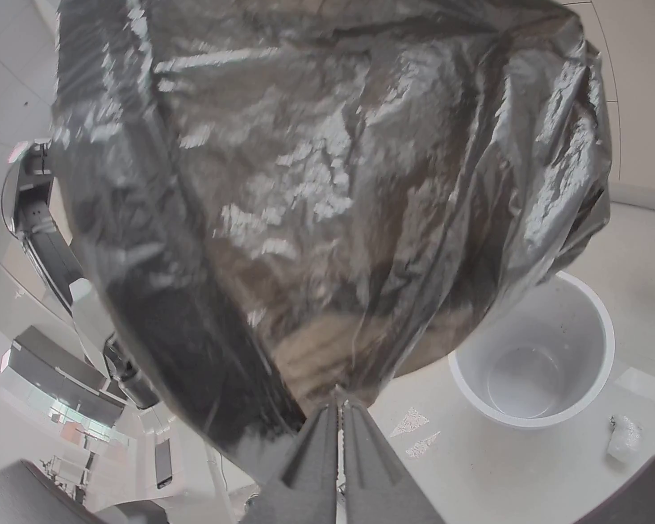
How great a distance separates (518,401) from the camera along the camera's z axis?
0.33 metres

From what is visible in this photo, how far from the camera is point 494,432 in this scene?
1.068ft

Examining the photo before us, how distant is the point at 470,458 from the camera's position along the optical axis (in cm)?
31.8

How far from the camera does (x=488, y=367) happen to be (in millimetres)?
417

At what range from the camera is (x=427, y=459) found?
1.202 ft

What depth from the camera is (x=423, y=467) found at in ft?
1.18
